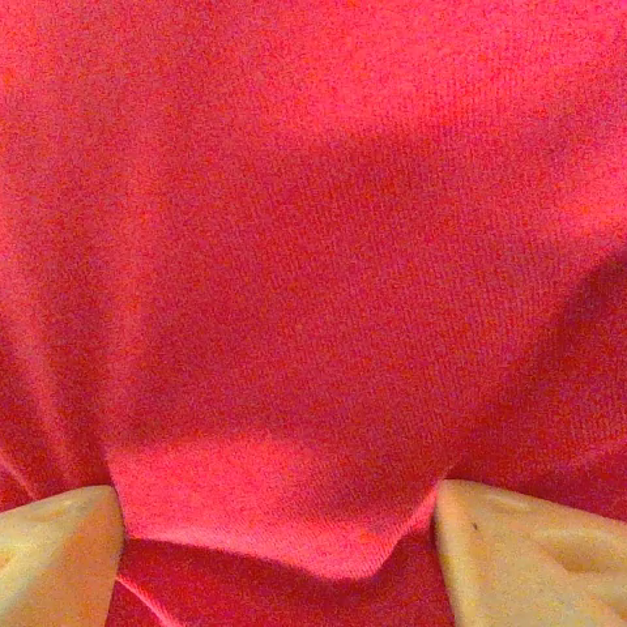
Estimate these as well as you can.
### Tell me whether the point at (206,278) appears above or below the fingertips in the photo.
above

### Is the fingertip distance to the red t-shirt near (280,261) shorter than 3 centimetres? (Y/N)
N

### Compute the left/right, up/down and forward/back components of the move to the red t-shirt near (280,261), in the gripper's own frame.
0.1 centimetres right, 4.2 centimetres up and 1.6 centimetres forward

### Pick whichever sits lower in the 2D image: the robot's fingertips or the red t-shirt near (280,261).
the robot's fingertips

